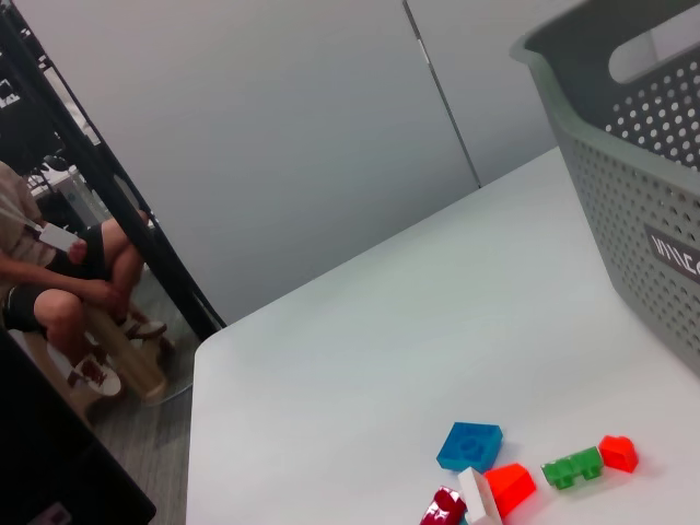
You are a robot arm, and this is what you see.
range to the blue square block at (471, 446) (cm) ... 40.0
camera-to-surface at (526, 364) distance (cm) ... 45.4
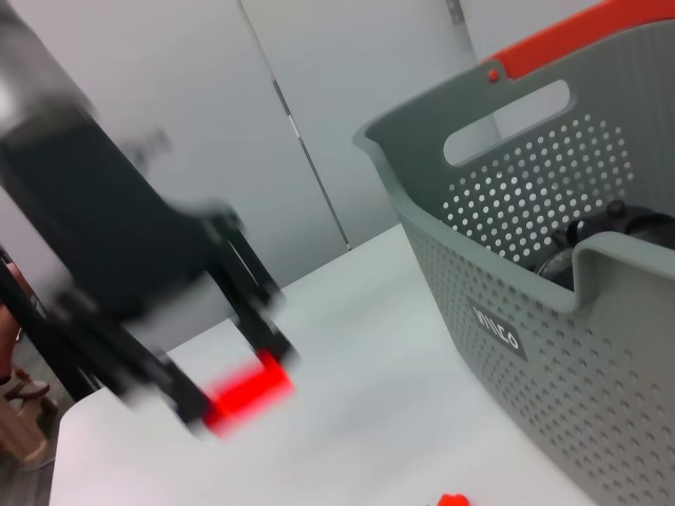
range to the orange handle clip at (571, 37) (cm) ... 48.4
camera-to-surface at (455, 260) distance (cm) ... 34.7
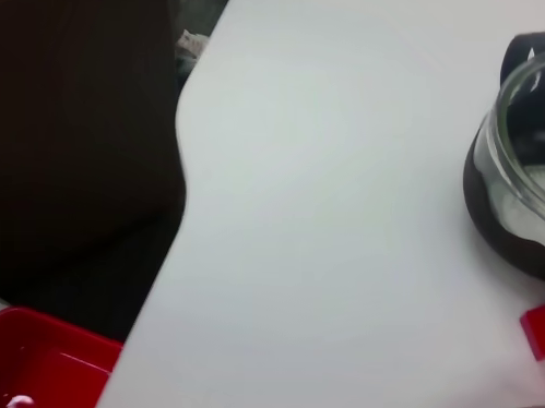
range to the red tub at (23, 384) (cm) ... 75.9
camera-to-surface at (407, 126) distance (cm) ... 26.4
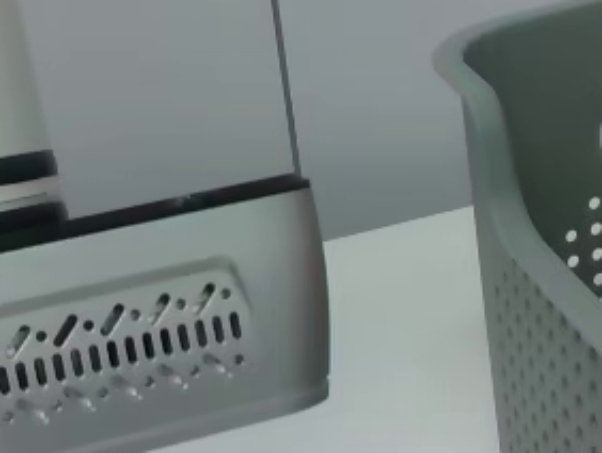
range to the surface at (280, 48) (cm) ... 77.7
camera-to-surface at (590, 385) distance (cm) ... 34.2
